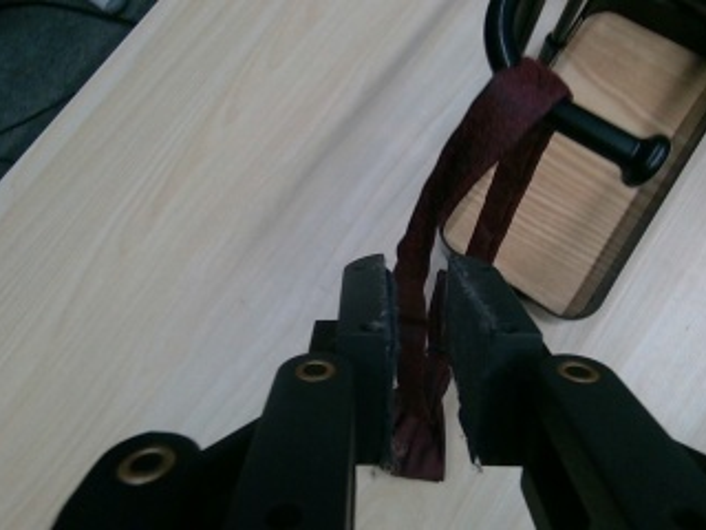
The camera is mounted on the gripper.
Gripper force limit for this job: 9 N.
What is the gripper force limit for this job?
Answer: The gripper force limit is 9 N.
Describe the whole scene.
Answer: A black two-jaw gripper reaches over a pale wood-grain tabletop, with a dark red strip of fabric between its jaws. The fabric loops over a black rod with a rounded end, which sits above a wood-patterned base with a dark rim. A dark grey surface shows in the top left corner, beyond the table's edge.
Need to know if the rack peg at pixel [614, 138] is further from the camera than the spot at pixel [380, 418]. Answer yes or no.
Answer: Yes
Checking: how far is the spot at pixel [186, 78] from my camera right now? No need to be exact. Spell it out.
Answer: Thirty-five centimetres
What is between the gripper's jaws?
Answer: A dark red strip of fabric
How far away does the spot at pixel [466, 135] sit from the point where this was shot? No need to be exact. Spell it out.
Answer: Eleven centimetres
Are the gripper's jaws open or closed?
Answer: The jaws are partly open, with a narrow gap between them.
